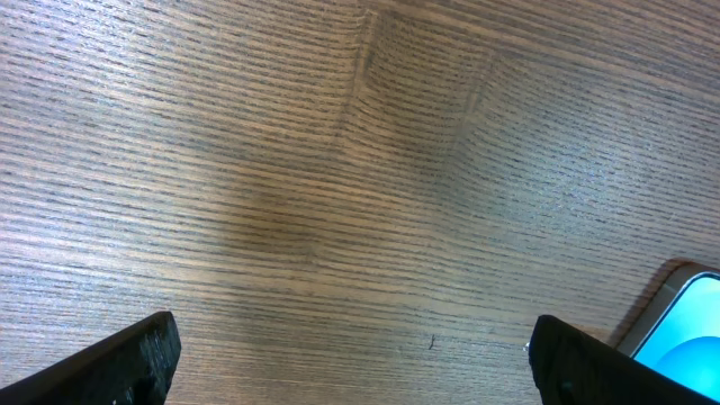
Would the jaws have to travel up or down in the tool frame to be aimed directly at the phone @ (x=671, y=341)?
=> down
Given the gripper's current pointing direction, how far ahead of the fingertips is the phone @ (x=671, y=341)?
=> 4 cm
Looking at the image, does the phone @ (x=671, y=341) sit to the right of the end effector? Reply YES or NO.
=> YES
